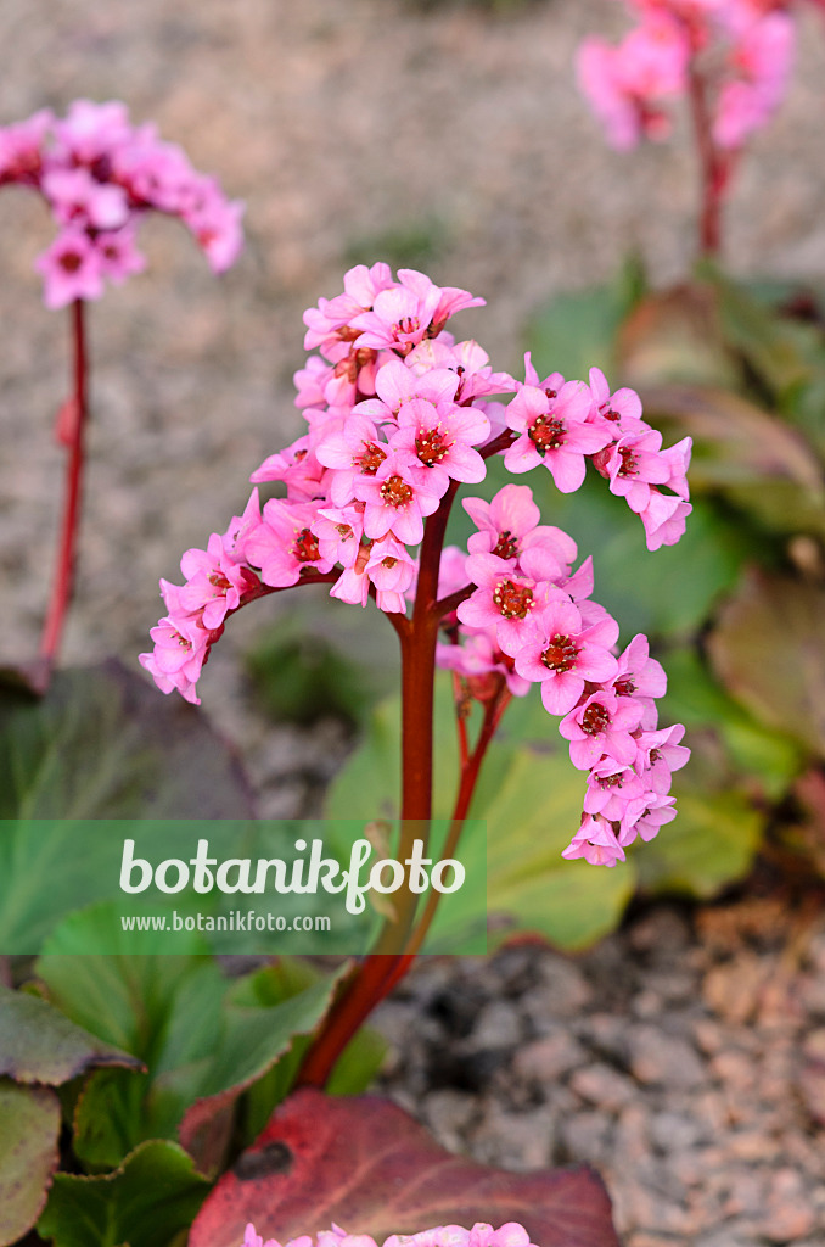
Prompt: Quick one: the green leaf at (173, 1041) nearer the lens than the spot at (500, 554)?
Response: no

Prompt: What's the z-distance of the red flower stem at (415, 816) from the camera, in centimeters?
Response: 41.3 cm

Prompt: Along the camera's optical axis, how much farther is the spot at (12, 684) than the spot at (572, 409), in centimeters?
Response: 15.3 cm

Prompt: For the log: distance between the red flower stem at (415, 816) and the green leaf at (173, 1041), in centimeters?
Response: 10.9 cm

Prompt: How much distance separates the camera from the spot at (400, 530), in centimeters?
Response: 36.1 cm

